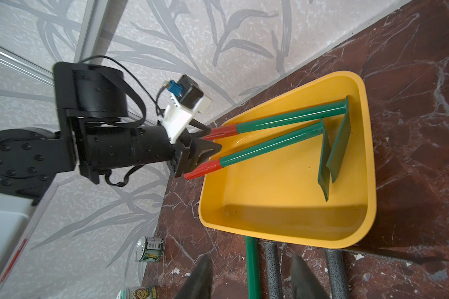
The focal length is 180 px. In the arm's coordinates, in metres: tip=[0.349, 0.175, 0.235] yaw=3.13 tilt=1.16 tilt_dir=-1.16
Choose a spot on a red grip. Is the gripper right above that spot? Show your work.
Red grip: pixel (210, 166)
Going straight down, the gripper lands at: (367, 268)
Offset right in the picture ≈ -0.248 m
Offset up in the picture ≈ 0.190 m
Picture right, in the arm's axes = (cos(yaw), sin(yaw)) = (cos(3.13), sin(3.13)) = (-1.000, 0.012)
Picture up, in the arm's axes = (-sin(yaw), cos(yaw)) = (-0.012, -1.000)
Move = offset right × picture right + offset up × picture up = -0.248 × (-1.000, 0.012) + 0.190 × (-0.012, -1.000) = (0.246, -0.193) m
New position = tip + move = (0.349, 0.175) + (0.246, -0.193) = (0.595, -0.018) m
Length of the move = √(0.246² + (-0.193)²) = 0.313 m
Lined up (within 0.02 m)? 0.313 ≥ 0.02, so no
